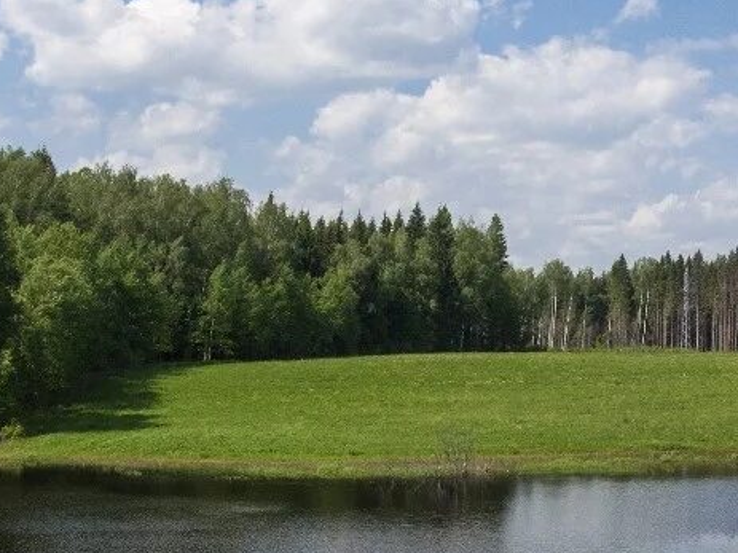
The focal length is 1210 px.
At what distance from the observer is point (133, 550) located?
4291cm

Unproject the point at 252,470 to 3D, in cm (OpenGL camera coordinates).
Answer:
(-658, -1114, -6842)

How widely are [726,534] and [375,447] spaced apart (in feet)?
101

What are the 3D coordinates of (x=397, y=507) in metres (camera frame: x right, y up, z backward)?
(1.33, -10.64, -54.79)

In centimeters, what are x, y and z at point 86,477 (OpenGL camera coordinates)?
(-1580, -1137, -6790)

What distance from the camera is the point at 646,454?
7175 cm

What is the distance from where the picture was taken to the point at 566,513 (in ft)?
172

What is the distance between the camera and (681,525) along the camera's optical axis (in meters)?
48.8

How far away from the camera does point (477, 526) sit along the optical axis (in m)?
48.7

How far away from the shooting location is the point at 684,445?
73.6m

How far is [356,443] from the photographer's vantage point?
7509cm

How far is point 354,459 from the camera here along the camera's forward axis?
70878 millimetres

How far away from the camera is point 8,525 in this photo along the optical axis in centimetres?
4954
